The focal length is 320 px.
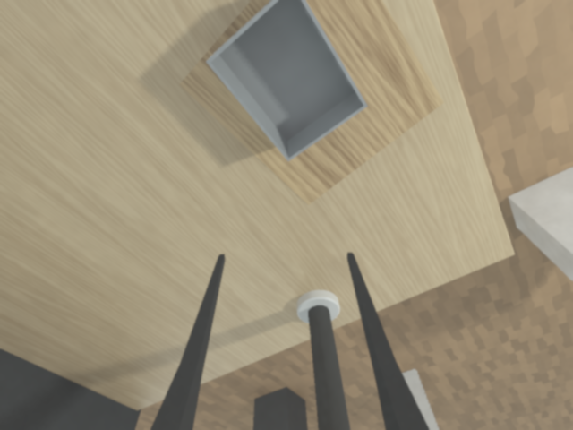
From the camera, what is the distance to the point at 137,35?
14.95 inches

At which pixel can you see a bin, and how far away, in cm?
[287, 76], 40.9 cm

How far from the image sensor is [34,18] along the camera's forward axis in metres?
0.366

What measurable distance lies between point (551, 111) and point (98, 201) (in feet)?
5.223

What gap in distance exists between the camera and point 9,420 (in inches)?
26.93

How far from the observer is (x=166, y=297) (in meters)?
0.651

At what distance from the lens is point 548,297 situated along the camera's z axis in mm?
1932

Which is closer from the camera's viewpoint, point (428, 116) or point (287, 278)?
point (428, 116)

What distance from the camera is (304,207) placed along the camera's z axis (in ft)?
1.749

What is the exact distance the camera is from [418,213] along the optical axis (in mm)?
550

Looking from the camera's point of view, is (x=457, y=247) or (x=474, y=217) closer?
(x=474, y=217)

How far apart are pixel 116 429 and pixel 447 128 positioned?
3.491 ft

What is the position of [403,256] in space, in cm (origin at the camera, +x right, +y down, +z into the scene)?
(22.4, 8.0, 60.8)

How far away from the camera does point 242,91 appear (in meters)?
0.391

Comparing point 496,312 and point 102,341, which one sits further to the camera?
point 496,312

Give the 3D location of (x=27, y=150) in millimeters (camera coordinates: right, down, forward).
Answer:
(-373, -94, 457)

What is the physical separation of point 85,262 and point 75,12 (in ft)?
1.341

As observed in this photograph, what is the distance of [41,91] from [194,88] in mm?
198
